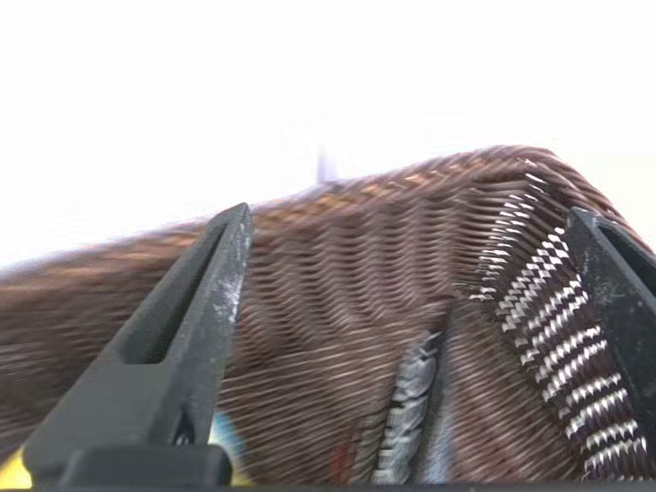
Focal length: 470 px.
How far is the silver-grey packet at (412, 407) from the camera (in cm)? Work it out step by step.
Physical size ≈ 2.1 cm
Edges: (390, 402), (426, 411)
Size in the image = sqrt((426 - 390)^2 + (411 - 402)^2) = 37 px
Distance from the camera = focal length * physical size / size in the image = 470 * 2.1 / 37 = 26.7 cm
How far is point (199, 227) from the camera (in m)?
0.201
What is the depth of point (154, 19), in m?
0.133
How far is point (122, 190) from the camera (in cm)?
17.7
